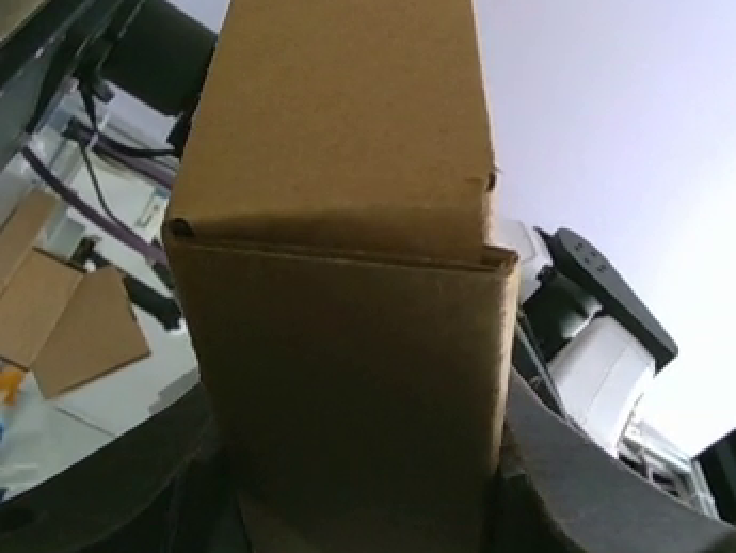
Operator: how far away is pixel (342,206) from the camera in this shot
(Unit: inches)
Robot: The camera is separated from pixel (342,206) by 3 in.
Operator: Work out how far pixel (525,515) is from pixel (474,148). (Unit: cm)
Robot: The real-world distance between pixel (525,515) and pixel (474,148) is approximately 3 cm.
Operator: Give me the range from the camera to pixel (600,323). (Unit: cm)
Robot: Pixel (600,323) has a depth from the camera of 57 cm.
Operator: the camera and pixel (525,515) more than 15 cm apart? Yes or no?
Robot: no
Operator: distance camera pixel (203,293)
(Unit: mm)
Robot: The range from the camera to pixel (203,293) is 79 mm.
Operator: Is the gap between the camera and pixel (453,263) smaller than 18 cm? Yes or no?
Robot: yes
